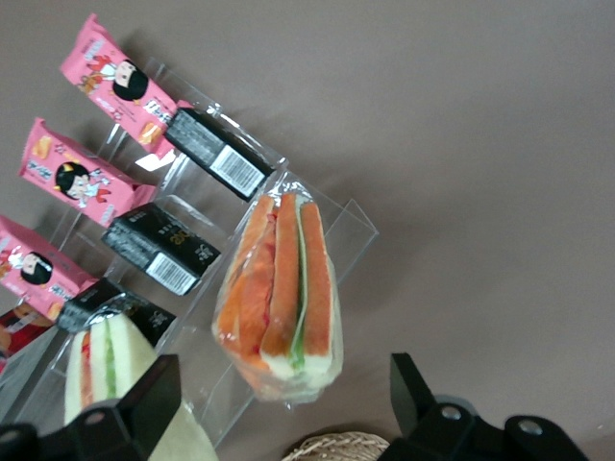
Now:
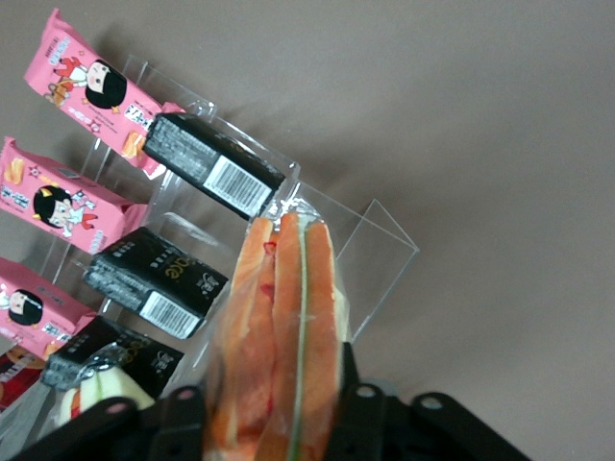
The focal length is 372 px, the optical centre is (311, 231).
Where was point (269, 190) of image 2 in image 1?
[262, 176]
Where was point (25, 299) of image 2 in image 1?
[37, 261]
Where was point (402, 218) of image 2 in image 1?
[374, 217]
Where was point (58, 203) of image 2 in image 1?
[77, 177]
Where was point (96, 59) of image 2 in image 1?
[125, 58]
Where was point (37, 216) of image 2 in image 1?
[58, 188]
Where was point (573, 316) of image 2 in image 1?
[516, 314]
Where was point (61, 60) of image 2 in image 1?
[94, 57]
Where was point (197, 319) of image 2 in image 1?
[194, 279]
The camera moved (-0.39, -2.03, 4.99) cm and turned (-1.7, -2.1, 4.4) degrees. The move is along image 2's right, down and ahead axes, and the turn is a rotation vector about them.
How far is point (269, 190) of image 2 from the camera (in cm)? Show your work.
In image 1: (262, 176)
Lens distortion: small
Corrected for the turn = (262, 176) rotated by (1.7, 2.1, -4.4) degrees = (271, 168)
Disparity in y = 168 - 190 = -22 px
Pixels from centre = 168 - 231 = -63 px
Depth = (focal length * move down - pixels from centre * move ahead) / disparity = (372 * (-2.03) - (-63) * 4.99) / (-22) = (-755.16 - (-314.37)) / (-22) = -440.79 / (-22) = 20.0 cm
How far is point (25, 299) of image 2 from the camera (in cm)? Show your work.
In image 1: (37, 261)
Lens distortion: small
Corrected for the turn = (37, 261) rotated by (1.7, 2.1, -4.4) degrees = (61, 269)
Disparity in x = 61 - 25 = 36 px
Pixels from centre = 61 - 311 = -250 px
Depth = (focal length * move right - pixels from centre * move ahead) / disparity = (372 * (-0.39) - (-250) * 4.99) / 36 = (-145.08 - (-1247.5)) / 36 = 1102.42 / 36 = 30.6 cm
